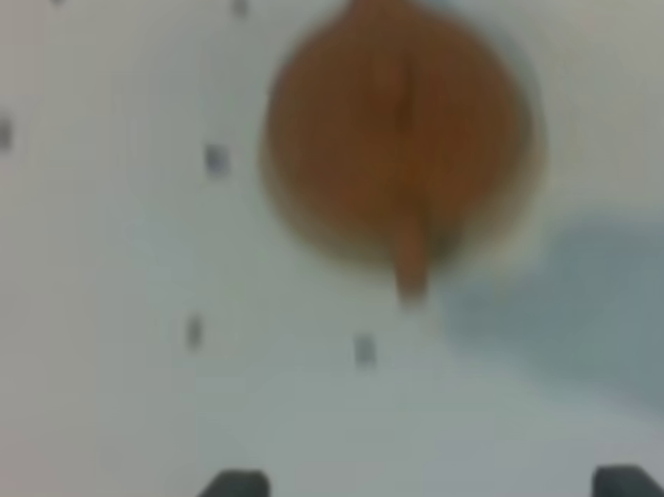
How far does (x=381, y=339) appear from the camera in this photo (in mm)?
360

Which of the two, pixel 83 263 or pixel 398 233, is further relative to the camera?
pixel 83 263

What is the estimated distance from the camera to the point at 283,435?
356 millimetres

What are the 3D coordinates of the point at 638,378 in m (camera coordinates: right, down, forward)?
(0.114, 0.048, 0.346)

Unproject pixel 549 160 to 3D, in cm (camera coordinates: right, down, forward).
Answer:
(8.6, -3.5, 37.0)

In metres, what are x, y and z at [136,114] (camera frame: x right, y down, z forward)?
(-0.078, -0.054, 0.388)

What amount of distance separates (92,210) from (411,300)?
13.0cm

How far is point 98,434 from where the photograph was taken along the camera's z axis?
1.192ft

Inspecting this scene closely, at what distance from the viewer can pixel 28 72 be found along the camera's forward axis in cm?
39.8

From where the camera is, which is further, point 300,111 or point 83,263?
point 83,263

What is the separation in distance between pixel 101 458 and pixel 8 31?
178 mm

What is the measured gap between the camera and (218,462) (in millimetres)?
356

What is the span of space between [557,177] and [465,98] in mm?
71

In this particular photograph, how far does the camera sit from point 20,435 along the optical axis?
36.6cm

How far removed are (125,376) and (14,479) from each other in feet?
0.178

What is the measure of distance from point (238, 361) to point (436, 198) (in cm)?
10.4

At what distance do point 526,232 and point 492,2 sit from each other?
0.096 m

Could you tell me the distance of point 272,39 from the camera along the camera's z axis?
38.9cm

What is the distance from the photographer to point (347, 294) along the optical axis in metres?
0.365

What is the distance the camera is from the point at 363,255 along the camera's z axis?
364 millimetres
